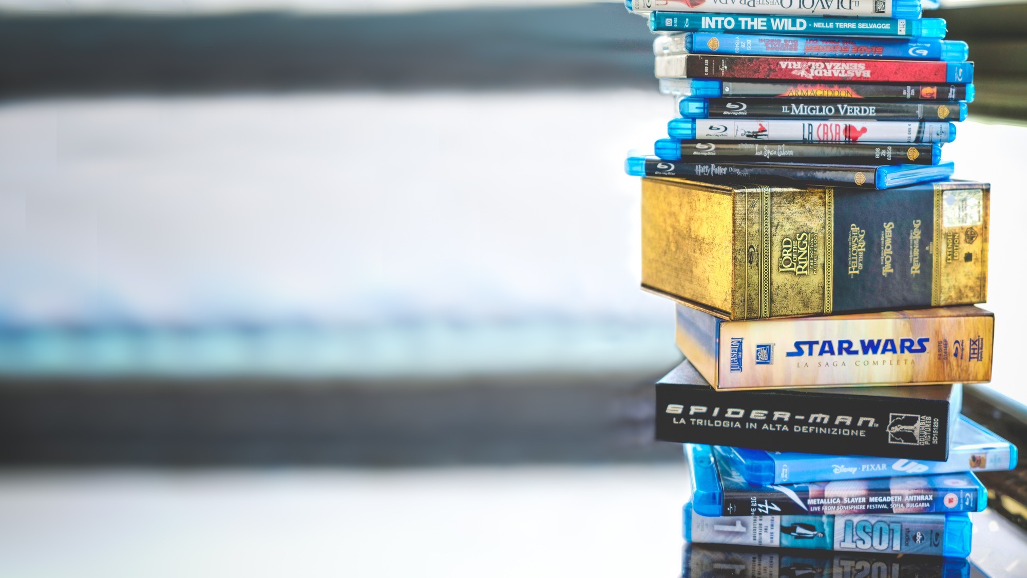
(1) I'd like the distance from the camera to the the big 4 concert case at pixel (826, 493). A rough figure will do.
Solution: about 0.79 meters
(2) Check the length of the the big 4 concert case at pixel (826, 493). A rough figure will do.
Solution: about 0.17 meters
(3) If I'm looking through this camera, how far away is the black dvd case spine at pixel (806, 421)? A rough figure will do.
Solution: about 0.79 meters
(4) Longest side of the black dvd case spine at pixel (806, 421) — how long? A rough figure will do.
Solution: about 0.17 meters
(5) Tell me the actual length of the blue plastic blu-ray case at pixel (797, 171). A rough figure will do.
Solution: about 0.19 meters
